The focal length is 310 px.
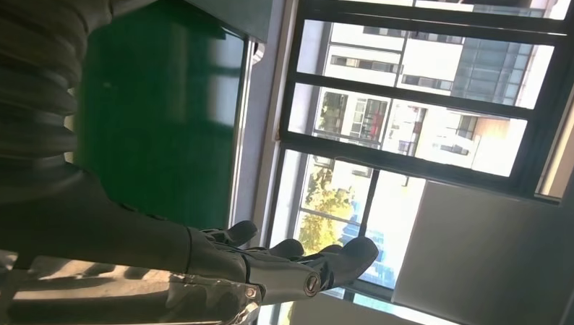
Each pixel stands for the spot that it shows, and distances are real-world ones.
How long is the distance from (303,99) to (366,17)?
2.575 ft

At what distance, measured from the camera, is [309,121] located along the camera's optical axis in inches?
102.37

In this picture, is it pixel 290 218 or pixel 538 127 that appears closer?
pixel 538 127

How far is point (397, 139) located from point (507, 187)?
801mm

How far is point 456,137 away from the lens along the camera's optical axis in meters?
2.237

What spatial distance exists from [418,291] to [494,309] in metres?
0.486

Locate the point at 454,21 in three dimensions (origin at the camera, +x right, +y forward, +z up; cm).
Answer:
(119.7, 220.5, 100.7)

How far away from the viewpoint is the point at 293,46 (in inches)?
98.02

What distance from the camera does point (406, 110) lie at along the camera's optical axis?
2360 millimetres

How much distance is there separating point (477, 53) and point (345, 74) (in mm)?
938

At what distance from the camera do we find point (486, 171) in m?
2.165

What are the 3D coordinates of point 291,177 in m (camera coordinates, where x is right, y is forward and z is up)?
(0.043, 2.714, -0.133)

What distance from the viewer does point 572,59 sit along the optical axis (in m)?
1.934

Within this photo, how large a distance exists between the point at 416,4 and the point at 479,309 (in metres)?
2.216

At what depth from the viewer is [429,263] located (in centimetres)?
221.7

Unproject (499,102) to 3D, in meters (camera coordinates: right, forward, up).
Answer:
(1.472, 2.129, 0.416)

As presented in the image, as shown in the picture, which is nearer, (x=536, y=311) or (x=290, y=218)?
(x=536, y=311)

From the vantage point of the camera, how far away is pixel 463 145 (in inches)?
87.46

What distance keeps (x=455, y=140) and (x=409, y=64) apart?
65.3 cm

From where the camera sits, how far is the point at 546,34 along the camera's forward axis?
199.7 cm
